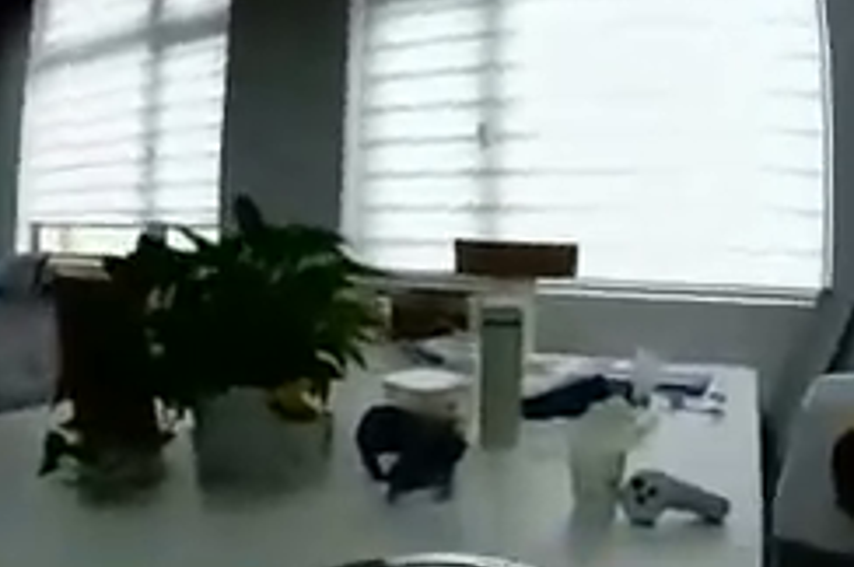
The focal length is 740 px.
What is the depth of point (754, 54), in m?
2.075
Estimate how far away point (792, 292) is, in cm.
204.7
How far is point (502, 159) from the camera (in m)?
2.503
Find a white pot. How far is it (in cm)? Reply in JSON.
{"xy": [246, 446], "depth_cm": 91.8}
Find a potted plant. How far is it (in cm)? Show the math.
Location: (260, 309)
Opposite edges: (155, 383), (374, 299)
Size in pixels = √((374 - 155)² + (383 - 299)²) = 235 px
True size ≈ 32.0 cm
Distance = focal length × true size / size in pixels = 740 × 32.0 / 235 = 100.8 cm
